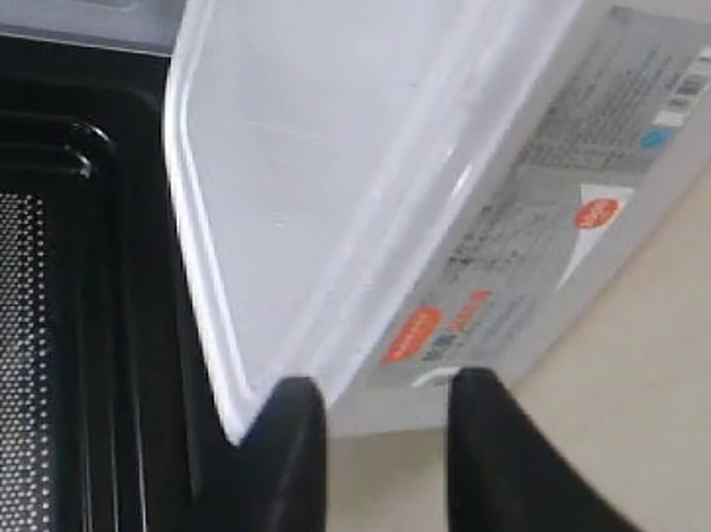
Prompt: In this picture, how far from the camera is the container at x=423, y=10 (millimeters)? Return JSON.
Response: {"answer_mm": 170}

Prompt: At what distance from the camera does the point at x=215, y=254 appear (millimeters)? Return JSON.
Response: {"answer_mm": 256}

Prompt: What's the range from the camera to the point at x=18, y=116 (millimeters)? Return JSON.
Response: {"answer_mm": 358}

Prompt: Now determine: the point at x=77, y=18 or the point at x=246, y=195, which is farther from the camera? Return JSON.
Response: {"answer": "point at x=77, y=18"}

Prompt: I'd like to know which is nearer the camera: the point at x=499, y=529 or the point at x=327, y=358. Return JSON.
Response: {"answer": "point at x=499, y=529"}

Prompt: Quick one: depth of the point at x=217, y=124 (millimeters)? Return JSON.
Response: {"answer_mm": 264}

